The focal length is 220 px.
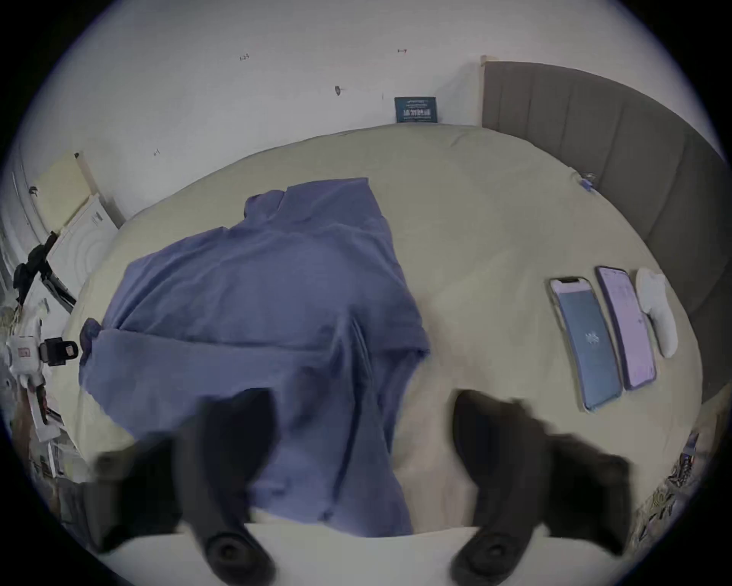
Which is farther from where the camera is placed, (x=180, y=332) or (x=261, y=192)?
(x=261, y=192)

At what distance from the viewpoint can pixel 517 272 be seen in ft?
0.630

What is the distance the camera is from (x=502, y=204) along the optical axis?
25.5 centimetres

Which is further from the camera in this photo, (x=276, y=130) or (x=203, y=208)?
(x=276, y=130)

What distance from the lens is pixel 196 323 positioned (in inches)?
8.95

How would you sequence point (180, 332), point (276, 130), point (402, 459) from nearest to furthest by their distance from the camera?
point (402, 459) → point (180, 332) → point (276, 130)

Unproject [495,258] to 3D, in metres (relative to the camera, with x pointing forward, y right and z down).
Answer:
(0.205, 0.139, -0.037)

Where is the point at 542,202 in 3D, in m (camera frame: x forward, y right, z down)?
(0.247, 0.279, -0.145)

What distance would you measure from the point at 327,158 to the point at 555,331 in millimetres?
554

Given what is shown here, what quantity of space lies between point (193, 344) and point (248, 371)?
0.327 feet

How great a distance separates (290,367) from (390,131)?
2.425 ft

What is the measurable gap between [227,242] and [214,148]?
888 millimetres

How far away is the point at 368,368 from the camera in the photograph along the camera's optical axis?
175mm

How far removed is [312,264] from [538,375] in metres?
0.242

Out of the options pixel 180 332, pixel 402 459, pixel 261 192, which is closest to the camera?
pixel 402 459

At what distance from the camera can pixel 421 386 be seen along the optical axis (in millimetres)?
150

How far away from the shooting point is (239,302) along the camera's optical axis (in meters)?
0.237

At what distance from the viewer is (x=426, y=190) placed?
0.296 meters

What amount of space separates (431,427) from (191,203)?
76.8 cm

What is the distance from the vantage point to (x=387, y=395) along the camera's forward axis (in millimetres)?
147

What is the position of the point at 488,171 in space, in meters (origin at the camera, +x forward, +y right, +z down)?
(0.318, 0.227, -0.226)

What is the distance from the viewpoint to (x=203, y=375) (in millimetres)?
191

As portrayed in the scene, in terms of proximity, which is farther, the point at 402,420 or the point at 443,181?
the point at 443,181
